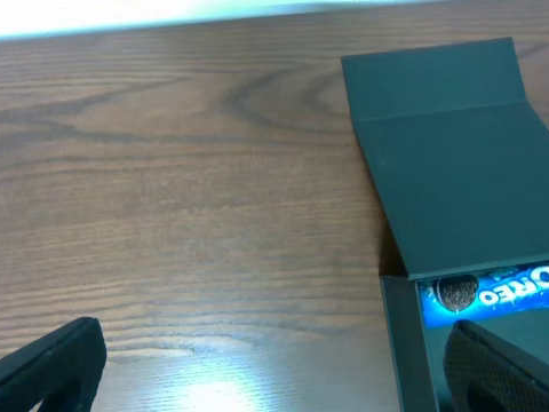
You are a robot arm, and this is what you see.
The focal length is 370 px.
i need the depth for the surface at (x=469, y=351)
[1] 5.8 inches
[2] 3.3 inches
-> [2]
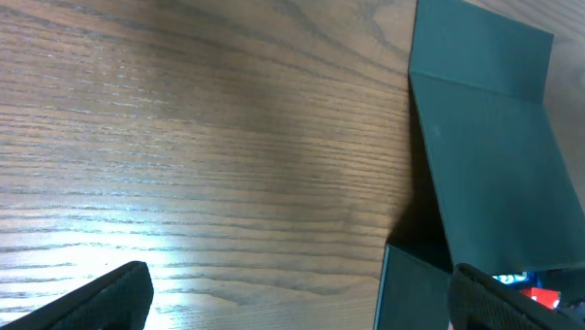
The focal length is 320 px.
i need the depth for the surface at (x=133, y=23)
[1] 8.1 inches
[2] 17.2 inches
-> [1]
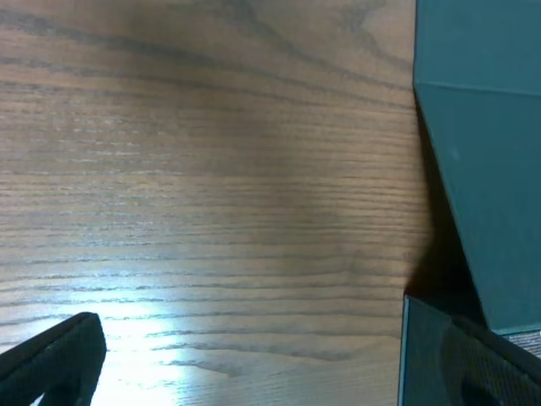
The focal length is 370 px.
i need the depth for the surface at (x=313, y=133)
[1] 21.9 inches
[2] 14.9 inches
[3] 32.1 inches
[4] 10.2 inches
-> [4]
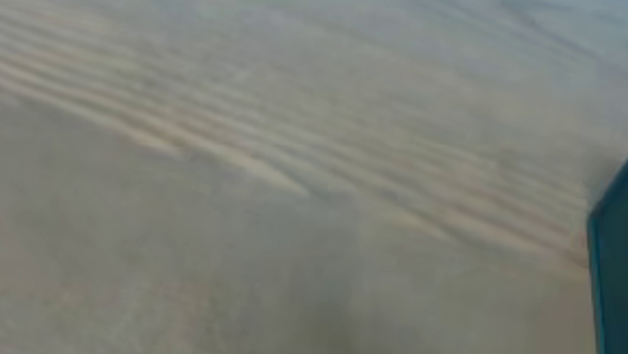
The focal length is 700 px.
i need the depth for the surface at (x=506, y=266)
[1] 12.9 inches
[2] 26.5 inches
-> [1]
